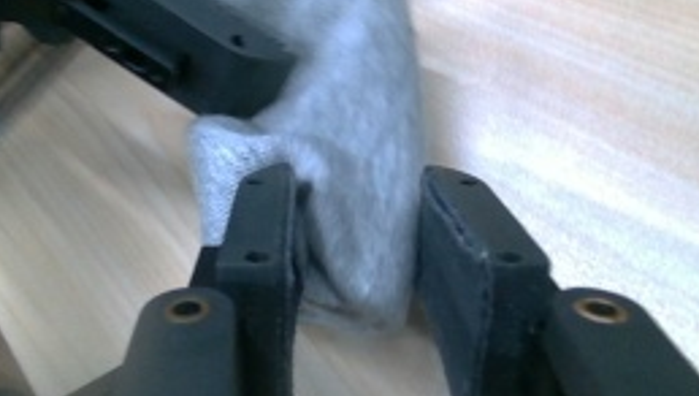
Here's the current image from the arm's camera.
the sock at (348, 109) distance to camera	9.5 cm
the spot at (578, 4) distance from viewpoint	14.0 cm
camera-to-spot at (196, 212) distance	15.1 cm
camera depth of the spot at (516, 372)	7.3 cm
